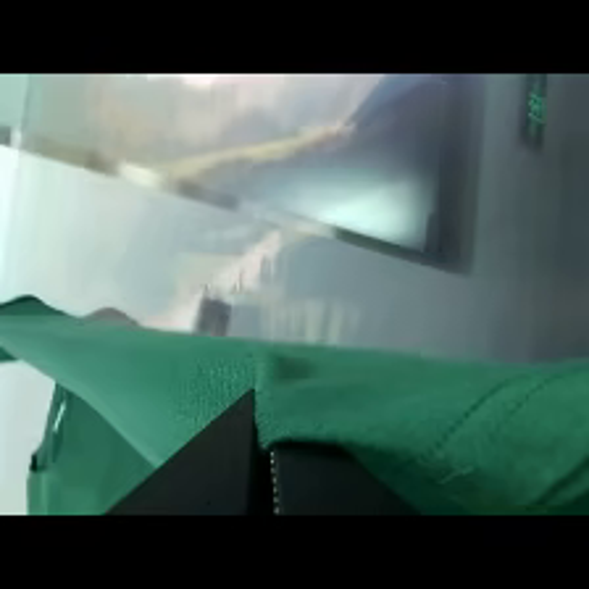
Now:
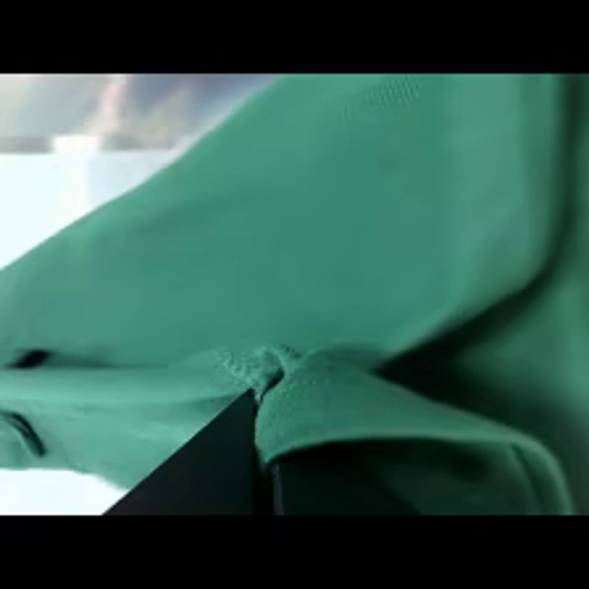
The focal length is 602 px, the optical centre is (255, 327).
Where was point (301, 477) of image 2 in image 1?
on the gripper
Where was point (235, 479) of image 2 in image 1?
on the gripper
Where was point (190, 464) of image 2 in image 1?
on the gripper
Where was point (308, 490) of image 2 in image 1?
on the gripper
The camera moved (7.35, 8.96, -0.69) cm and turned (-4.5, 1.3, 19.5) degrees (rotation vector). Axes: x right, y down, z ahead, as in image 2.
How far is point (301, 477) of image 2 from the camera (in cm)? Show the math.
In image 1: it moves with the camera, so can't triangulate
Depth ≈ 13.5 cm
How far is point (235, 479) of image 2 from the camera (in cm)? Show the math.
In image 1: it moves with the camera, so can't triangulate
Depth ≈ 13.3 cm
